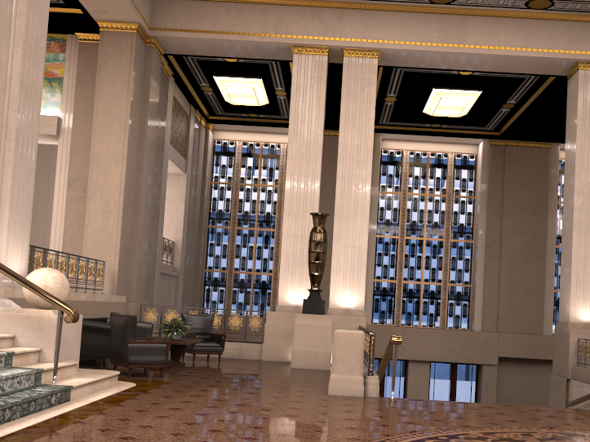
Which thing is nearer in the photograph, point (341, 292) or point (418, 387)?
point (341, 292)

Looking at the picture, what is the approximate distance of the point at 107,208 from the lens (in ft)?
45.6

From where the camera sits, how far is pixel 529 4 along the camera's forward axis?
14.1 m

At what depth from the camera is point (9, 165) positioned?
9.22 meters

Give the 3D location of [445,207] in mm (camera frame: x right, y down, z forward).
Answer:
(4568, -405, 21628)

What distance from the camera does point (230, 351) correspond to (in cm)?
1401

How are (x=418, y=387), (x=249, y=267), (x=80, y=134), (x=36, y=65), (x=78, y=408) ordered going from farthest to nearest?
(x=249, y=267) > (x=418, y=387) > (x=80, y=134) > (x=36, y=65) > (x=78, y=408)

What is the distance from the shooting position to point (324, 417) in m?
6.84

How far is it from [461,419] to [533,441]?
1146mm

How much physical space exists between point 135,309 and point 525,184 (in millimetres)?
12275

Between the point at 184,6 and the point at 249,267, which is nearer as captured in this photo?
the point at 184,6

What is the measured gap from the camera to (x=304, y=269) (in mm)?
14271

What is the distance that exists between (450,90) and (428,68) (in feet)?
6.24

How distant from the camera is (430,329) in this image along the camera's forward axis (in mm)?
20247

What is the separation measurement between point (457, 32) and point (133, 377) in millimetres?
9426

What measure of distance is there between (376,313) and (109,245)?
9.89 m

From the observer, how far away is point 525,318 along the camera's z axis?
67.1 ft

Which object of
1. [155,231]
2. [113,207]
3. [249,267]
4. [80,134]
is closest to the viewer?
[113,207]

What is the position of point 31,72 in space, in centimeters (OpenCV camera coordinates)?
(-343, -193, 968)

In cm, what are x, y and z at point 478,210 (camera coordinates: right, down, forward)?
(543, -30, 2109)

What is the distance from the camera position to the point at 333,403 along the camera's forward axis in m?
7.97

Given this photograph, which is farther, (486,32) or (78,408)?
(486,32)

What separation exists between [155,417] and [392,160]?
16535 millimetres
